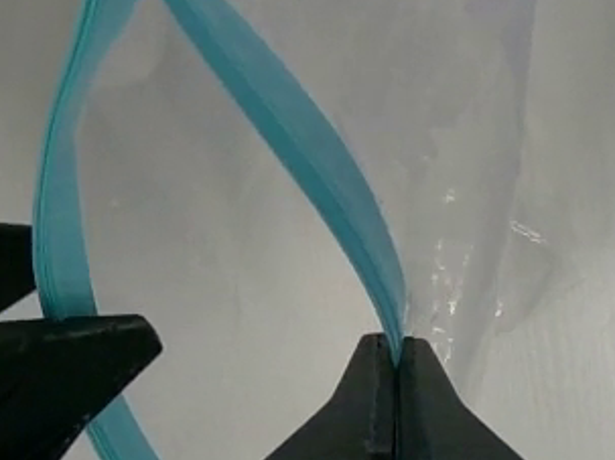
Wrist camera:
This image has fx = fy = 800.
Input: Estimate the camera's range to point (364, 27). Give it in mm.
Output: Approx. 296 mm.
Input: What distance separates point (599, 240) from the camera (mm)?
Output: Approx. 284 mm.
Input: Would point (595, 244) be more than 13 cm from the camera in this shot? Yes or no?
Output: Yes.
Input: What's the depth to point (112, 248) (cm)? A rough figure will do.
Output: Approx. 36 cm.
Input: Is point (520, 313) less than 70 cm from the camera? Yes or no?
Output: Yes.
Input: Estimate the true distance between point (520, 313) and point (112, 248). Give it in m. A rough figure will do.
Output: Approx. 0.18 m.
